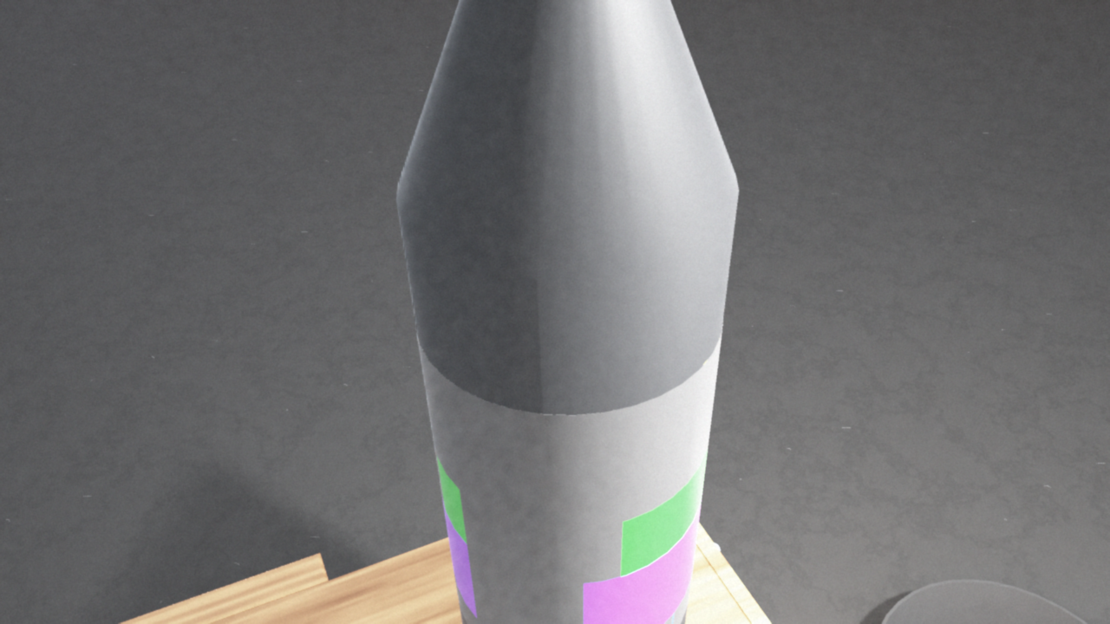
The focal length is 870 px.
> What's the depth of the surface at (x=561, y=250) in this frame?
16.5 centimetres
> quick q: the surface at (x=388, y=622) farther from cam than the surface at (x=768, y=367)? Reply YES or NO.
NO
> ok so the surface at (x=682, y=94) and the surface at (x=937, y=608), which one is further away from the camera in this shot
the surface at (x=937, y=608)
